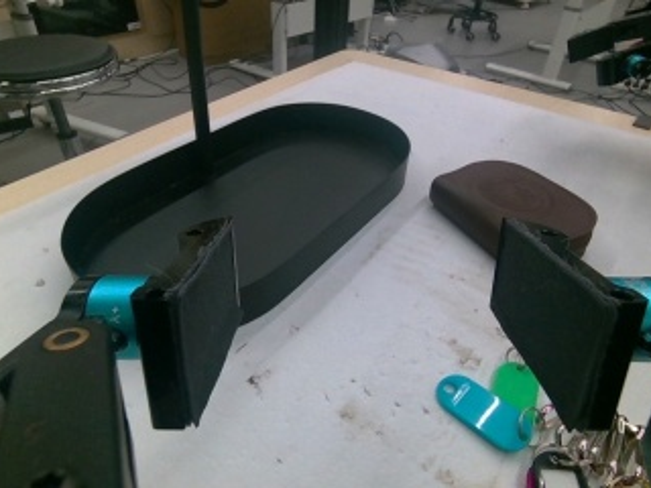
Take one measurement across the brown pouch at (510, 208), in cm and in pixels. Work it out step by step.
True size: about 11.0 cm
Edges: (436, 208), (593, 208)
Size in the image = 593 - 436 = 157 px
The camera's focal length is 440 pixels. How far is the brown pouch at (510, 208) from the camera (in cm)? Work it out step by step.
Depth = focal length * true size / size in the image = 440 * 11.0 / 157 = 30.8 cm
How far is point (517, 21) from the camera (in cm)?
354.9
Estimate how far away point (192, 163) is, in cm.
36.4
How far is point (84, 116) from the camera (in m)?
1.882
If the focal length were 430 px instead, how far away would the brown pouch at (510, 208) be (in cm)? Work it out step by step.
Depth = focal length * true size / size in the image = 430 * 11.0 / 157 = 30.1 cm
